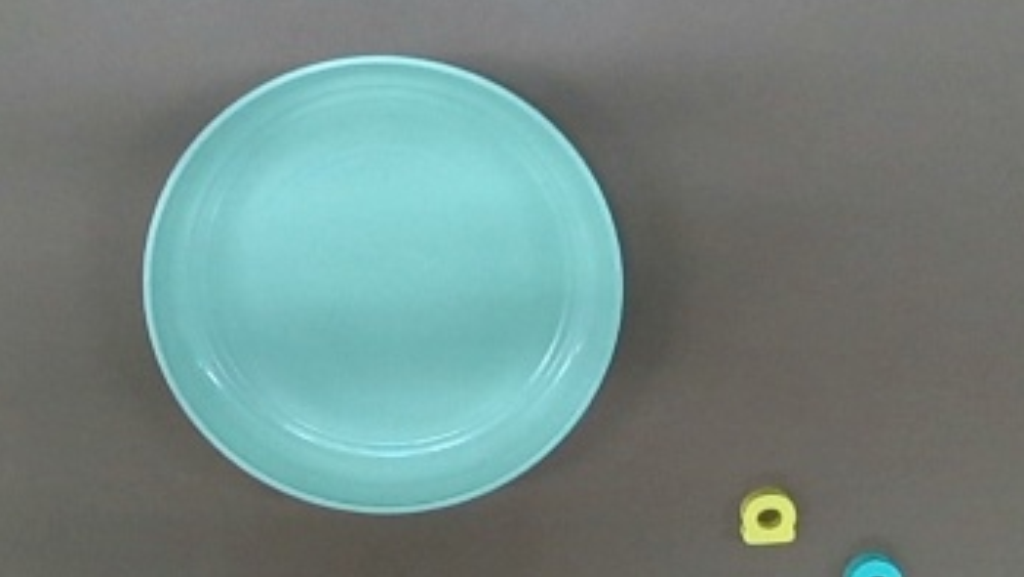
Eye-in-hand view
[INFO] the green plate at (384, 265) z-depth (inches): 19
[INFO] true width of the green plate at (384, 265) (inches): 8
